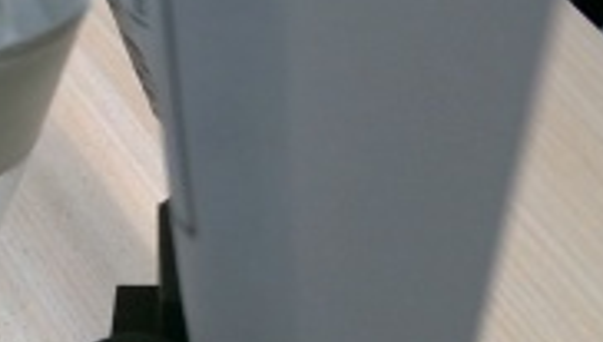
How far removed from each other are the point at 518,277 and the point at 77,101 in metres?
0.196

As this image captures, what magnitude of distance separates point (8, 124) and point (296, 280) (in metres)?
0.082

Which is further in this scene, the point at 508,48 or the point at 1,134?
the point at 1,134

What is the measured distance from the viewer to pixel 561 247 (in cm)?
35.0

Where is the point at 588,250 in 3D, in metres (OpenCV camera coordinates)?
(0.130, 0.038, 0.361)

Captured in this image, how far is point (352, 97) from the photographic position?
4.5 cm

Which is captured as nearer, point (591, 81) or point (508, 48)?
point (508, 48)

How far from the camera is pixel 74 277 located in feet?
0.665

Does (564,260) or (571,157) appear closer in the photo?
(564,260)

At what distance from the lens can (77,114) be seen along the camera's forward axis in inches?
9.44

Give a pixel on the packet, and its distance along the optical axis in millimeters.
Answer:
(332,137), 47 millimeters

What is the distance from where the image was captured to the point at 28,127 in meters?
0.126

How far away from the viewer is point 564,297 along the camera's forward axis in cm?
32.9

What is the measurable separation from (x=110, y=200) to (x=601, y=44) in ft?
1.327

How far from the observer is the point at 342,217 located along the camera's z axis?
1.96 inches

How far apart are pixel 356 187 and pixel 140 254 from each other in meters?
0.181

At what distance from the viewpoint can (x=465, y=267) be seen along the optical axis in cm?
4.9

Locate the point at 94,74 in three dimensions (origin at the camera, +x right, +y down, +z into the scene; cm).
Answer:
(-7.6, -3.5, 25.5)
